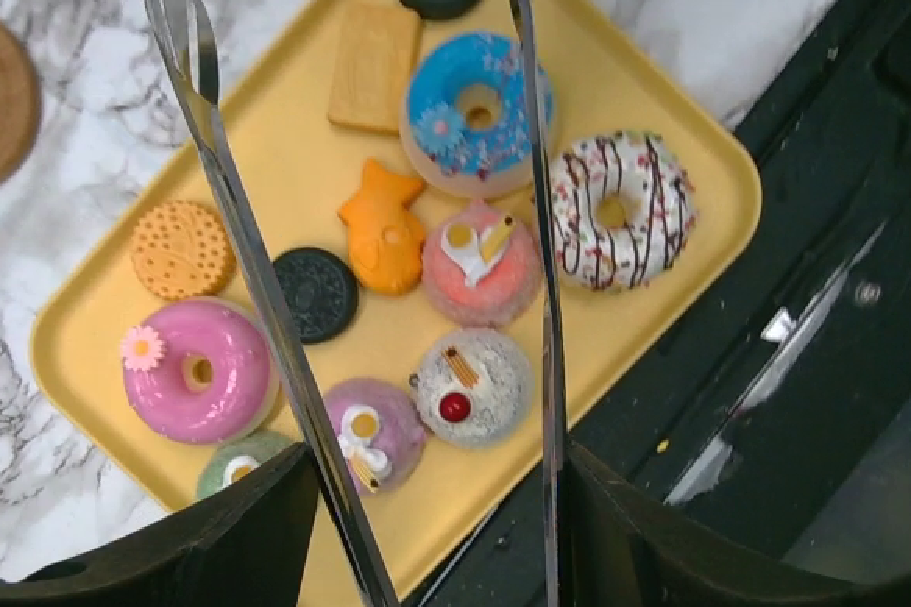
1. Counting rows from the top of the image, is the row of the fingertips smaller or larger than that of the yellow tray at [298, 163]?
Larger.
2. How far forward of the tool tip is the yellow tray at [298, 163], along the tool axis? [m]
About 0.185 meters.
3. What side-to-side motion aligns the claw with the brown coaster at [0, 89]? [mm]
Left by 216 millimeters.
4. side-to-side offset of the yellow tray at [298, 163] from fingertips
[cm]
Left by 7.2 centimeters.
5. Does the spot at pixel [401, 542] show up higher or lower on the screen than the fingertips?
Lower.
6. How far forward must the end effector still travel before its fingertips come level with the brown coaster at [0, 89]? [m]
About 0.213 meters.
